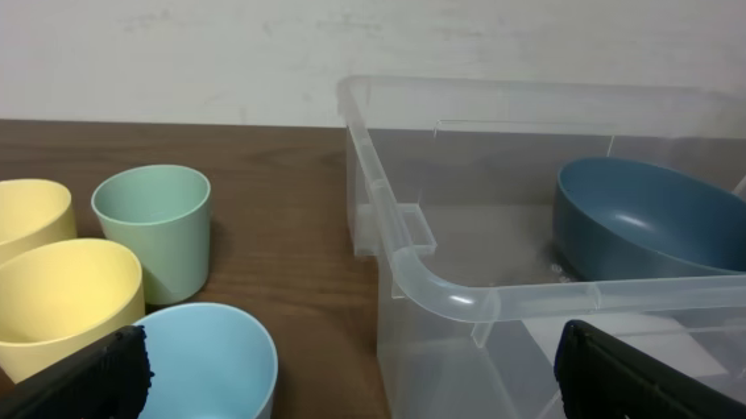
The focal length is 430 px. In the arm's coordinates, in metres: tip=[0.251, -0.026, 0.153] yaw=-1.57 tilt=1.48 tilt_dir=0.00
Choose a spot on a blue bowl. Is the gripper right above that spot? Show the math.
Blue bowl: pixel (651, 220)
Where the gripper would land: below the image
Error right in the image ≈ 0.305 m
Error up in the image ≈ 0.271 m
Image right, in the arm's axes = (cos(yaw), sin(yaw)) = (cos(-1.57), sin(-1.57)) = (0.001, -1.000)
Image up, in the arm's axes = (-sin(yaw), cos(yaw)) = (1.000, 0.001)
Move = error right * image right + error up * image up = 0.305 * (0.001, -1.000) + 0.271 * (1.000, 0.001) = (0.271, -0.305) m
Goal = tip + move = (0.251, -0.026) + (0.271, -0.305) = (0.522, -0.331) m
Distance to move = sqrt(0.271^2 + (-0.305)^2) = 0.408 m
Lined up (within 0.02 m)? 0.408 >= 0.02, so no
